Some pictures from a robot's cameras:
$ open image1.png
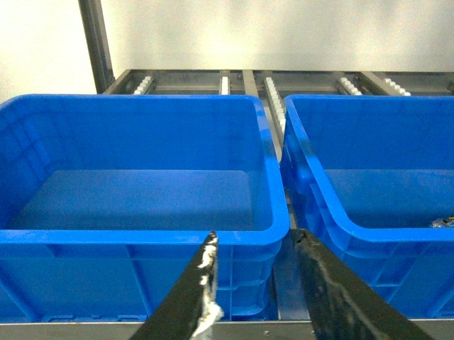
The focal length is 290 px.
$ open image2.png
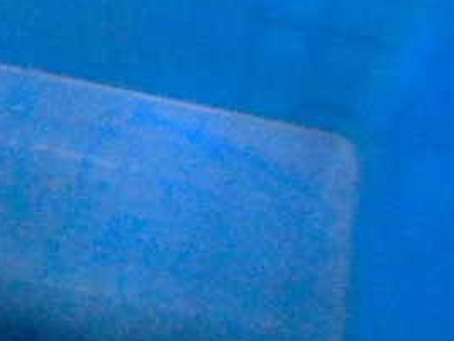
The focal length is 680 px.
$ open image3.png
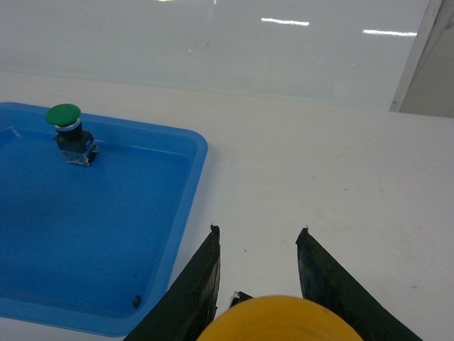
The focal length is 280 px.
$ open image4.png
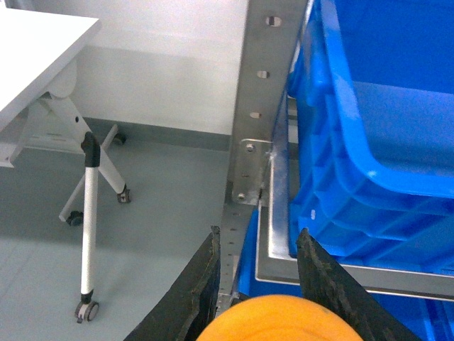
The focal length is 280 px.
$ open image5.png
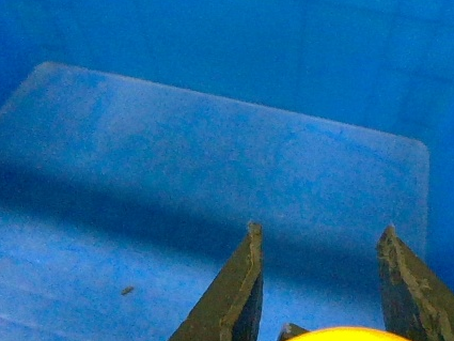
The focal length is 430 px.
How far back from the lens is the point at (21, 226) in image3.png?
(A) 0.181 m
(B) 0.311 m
(B)
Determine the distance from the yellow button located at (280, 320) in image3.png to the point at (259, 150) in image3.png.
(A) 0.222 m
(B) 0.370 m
(B)
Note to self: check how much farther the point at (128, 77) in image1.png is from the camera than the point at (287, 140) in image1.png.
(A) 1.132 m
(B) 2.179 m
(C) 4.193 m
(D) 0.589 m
(D)
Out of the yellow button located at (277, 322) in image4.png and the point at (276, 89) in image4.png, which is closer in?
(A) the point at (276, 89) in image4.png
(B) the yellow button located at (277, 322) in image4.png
(B)
